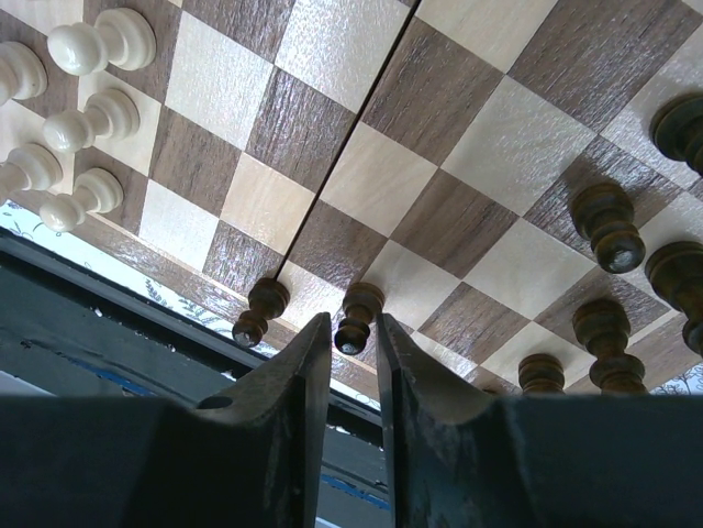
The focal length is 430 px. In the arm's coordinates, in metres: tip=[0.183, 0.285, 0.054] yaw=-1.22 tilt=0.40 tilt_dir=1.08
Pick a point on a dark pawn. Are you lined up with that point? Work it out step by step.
Dark pawn: pixel (360, 308)
Spot straight below the gripper: (350, 324)
Error right in the picture ≈ 0.001 m
Error up in the picture ≈ 0.000 m
Picture right, in the arm's axes = (cos(yaw), sin(yaw)) = (cos(-1.22), sin(-1.22)) = (0.344, -0.939)
Picture up, in the arm's axes = (-sin(yaw), cos(yaw)) = (0.939, 0.344)
Move = error right × picture right + error up × picture up = 0.001 × (0.344, -0.939) + 0.000 × (0.939, 0.344) = (0.000, -0.001) m
Target = tip + move = (0.183, 0.285) + (0.000, -0.001) = (0.183, 0.284) m
Length of the move = √(0.000² + (-0.001)²) = 0.001 m
Lined up (within 0.02 m)? 0.001 < 0.02, so yes
